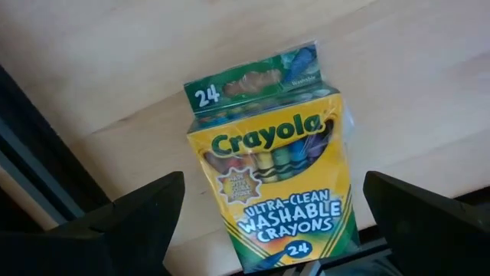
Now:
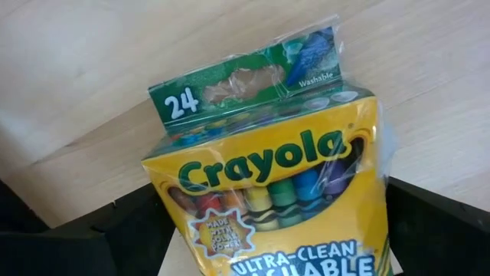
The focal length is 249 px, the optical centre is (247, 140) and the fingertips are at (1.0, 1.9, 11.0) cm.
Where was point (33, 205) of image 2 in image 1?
[88, 168]
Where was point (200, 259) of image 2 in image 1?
[222, 205]
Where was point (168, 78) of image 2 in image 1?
[198, 77]
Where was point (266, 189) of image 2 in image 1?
[270, 153]
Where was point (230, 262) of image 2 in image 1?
[243, 207]
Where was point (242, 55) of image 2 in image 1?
[253, 62]
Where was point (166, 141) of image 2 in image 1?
[199, 121]
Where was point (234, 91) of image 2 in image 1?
[246, 87]
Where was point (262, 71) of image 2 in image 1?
[266, 74]
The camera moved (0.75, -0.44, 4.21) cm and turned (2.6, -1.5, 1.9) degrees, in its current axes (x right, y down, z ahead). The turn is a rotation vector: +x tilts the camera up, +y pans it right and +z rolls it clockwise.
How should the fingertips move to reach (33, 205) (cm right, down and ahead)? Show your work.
In image 1: (88, 168)
Lens distortion: small
With the camera's turn undone = (88, 168) rotated by (-2.6, 1.5, -1.9) degrees = (97, 184)
Disparity in x = 97 - 33 = 64 px
Pixels from centre = 97 - 247 = -150 px
Depth = (focal length * move right - pixels from centre * move ahead) / disparity = (249 * 0.75 - (-150) * 4.21) / 64 = (186.75 - (-631.5)) / 64 = 818.25 / 64 = 12.8 cm
Right of the camera ≈ -11.2 cm
Down from the camera ≈ 3.4 cm
Offset = (right, down, depth) - fingertips = (-11.2, 3.4, 12.8) - (1.0, 1.9, 11.0) = (-12.2, 1.5, 1.8) cm
Between the fingers? no
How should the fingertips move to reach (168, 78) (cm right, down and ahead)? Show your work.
In image 1: (198, 77)
Lens distortion: small
With the camera's turn undone = (198, 77) rotated by (-2.6, 1.5, -1.9) degrees = (203, 91)
Disparity in x = 203 - 168 = 35 px
Pixels from centre = 203 - 247 = -44 px
Depth = (focal length * move right - pixels from centre * move ahead) / disparity = (249 * 0.75 - (-44) * 4.21) / 35 = (186.75 - (-185.24)) / 35 = 371.99 / 35 = 10.6 cm
Right of the camera = (x - centre x) * depth / focal length = (168 - 247) * 10.6 / 249 = -3.4 cm
Down from the camera = (y - centre y) * depth / focal length = (78 - 140) * 10.6 / 249 = -2.6 cm
Offset = (right, down, depth) - fingertips = (-3.4, -2.6, 10.6) - (1.0, 1.9, 11.0) = (-4.4, -4.5, -0.4) cm
Between the fingers? no
